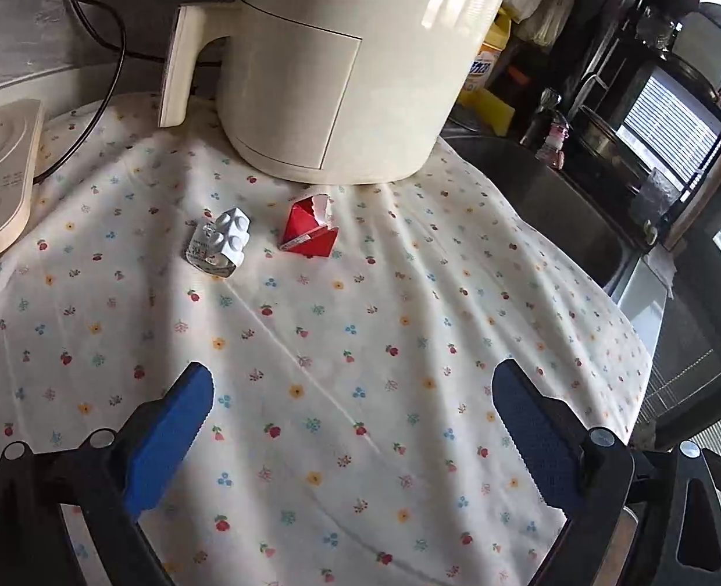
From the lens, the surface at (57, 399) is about 12.9 cm away.
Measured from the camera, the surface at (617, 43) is 50.9 cm away.
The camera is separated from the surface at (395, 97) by 24.1 cm.
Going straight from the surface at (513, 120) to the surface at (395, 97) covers 50.5 cm.
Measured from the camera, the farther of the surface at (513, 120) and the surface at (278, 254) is the surface at (513, 120).
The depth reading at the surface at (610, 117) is 65.4 cm.
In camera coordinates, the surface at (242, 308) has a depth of 20.4 cm.
